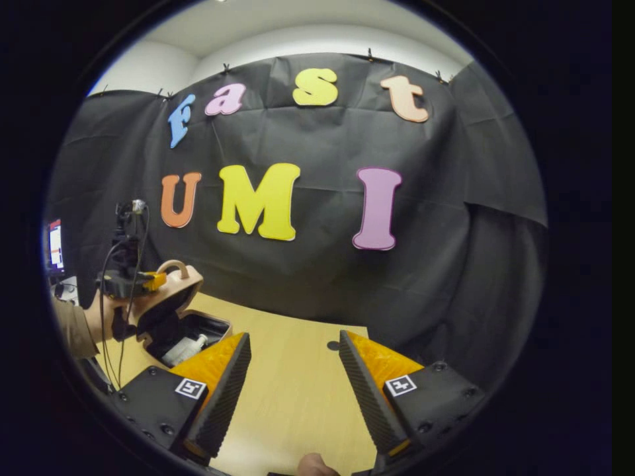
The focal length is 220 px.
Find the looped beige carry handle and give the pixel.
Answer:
(173, 264)

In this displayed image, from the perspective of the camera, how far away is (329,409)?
0.392m

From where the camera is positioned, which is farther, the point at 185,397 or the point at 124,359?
the point at 124,359

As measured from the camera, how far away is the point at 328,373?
55.3cm

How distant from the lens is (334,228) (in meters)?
0.779

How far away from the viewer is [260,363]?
22.22 inches

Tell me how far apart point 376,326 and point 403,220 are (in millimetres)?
512

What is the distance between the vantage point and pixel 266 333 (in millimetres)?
739

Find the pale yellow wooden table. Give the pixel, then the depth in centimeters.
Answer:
(294, 390), 46.3 centimeters

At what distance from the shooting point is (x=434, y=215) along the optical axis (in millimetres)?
767

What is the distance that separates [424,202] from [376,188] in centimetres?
20.7

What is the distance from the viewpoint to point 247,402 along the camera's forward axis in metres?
0.386

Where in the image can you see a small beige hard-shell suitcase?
[182,317]

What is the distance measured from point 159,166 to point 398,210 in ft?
4.188

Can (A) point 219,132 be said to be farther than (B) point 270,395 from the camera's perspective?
Yes

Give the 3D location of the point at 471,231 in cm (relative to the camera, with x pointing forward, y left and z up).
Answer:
(77.2, -67.4, 5.4)

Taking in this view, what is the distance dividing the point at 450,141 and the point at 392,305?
84.1 cm

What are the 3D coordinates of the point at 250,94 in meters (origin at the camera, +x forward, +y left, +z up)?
(0.797, 0.284, 0.796)

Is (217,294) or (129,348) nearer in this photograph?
(129,348)

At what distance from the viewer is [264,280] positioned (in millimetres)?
865

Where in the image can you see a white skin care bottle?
(187, 347)
